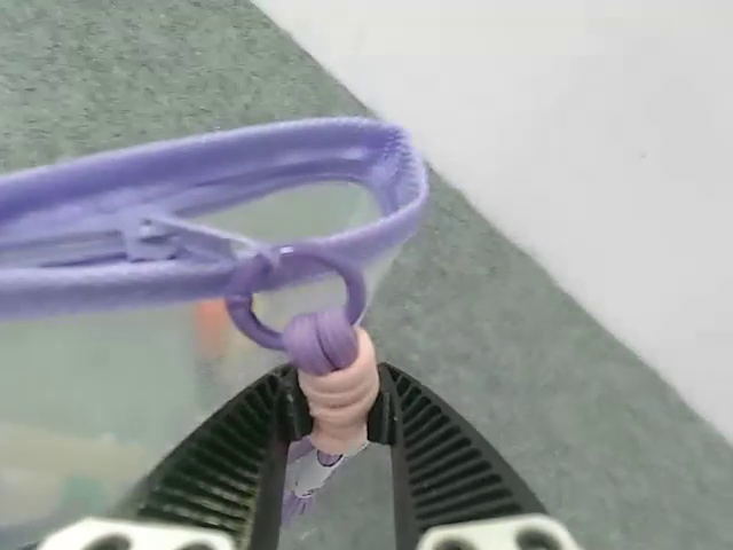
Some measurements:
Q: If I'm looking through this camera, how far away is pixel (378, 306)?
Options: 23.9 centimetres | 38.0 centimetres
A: 38.0 centimetres
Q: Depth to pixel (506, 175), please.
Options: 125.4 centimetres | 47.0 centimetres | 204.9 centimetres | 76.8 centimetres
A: 47.0 centimetres
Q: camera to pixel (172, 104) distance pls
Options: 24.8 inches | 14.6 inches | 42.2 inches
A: 14.6 inches
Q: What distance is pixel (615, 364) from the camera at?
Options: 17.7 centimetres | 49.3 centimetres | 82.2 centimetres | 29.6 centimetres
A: 49.3 centimetres
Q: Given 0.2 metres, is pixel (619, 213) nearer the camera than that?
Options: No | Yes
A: No
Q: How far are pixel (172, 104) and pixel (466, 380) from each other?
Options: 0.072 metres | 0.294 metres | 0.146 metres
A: 0.294 metres
